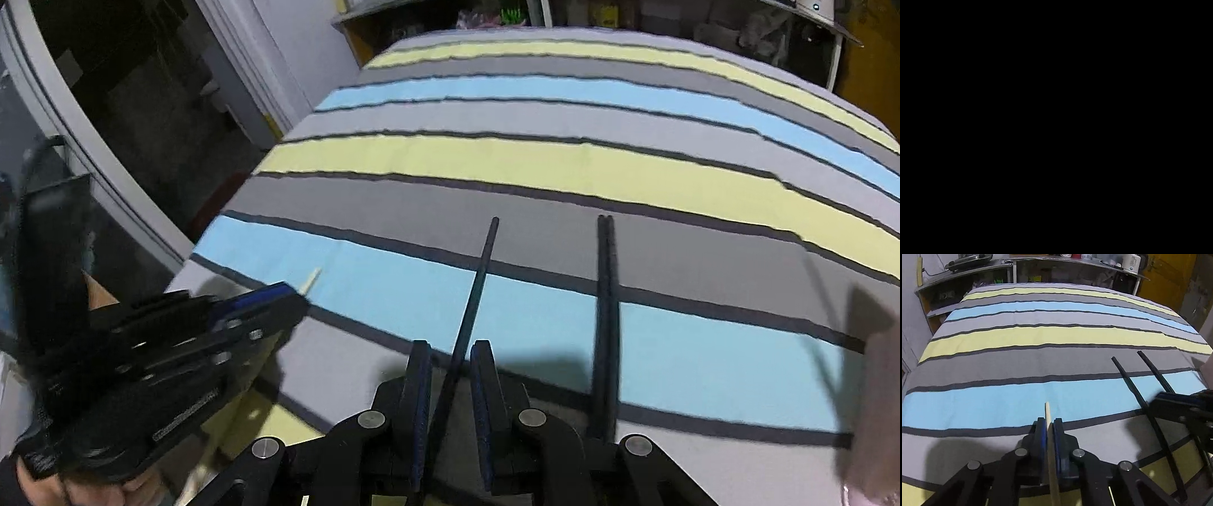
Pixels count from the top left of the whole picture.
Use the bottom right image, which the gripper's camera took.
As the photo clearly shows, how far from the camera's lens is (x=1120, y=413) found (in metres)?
0.138

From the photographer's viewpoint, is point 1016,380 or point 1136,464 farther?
point 1016,380

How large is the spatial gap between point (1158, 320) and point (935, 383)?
1.541 ft

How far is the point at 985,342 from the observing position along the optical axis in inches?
7.08

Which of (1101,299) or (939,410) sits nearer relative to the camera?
(939,410)

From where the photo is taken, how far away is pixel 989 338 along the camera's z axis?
186 millimetres

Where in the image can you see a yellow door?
[1172,259]

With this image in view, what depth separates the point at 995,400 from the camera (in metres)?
0.131

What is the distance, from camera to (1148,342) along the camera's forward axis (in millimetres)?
229

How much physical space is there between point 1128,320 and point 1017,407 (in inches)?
10.73

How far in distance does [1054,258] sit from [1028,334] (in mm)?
989

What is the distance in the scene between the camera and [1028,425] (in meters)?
0.121

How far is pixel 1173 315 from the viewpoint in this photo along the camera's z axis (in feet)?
1.336

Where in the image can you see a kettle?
(1133, 261)

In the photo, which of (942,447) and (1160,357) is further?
(1160,357)

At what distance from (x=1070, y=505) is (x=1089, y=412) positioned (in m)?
0.084

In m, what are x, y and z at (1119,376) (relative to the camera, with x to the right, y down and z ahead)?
(0.072, -0.004, 0.169)

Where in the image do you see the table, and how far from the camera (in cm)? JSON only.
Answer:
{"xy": [1052, 334], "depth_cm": 20.4}

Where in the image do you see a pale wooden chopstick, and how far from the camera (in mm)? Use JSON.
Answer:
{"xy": [1048, 416], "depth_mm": 125}

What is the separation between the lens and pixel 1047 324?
0.217 meters

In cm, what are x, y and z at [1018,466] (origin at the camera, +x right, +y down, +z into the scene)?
(-2.0, 4.6, 7.1)
